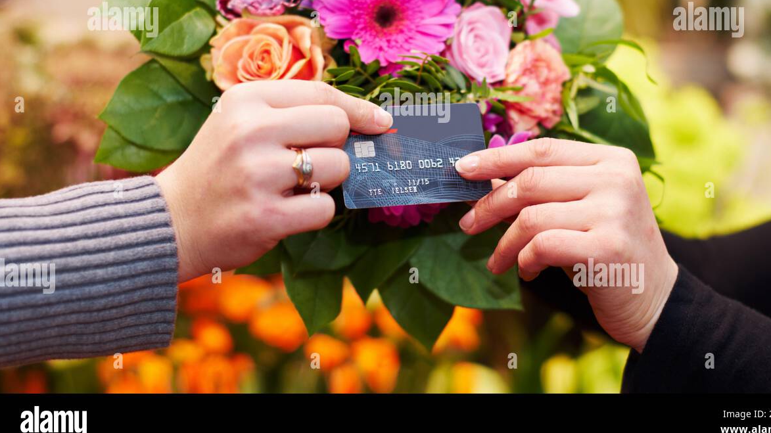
Input: Estimate how far from the lens the pink gerbera daisy at (x=388, y=4) is.
Output: 20.3 in
Input: What is the distance between the credit card at (x=415, y=158) and the pink gerbera daisy at (x=388, y=4), measured point to point?
Output: 3.7 in
Input: What's the distance from my viewpoint to the surface at (x=282, y=14)?
Output: 20.3 in
Input: depth from camera for the credit card at (x=415, y=158)
Output: 19.4 in
Input: Which is the more distant of the surface at (x=505, y=5) and the surface at (x=251, y=169)?
Output: the surface at (x=505, y=5)
Input: I'd like the distance from the camera to the surface at (x=534, y=197).
Output: 19.0 in
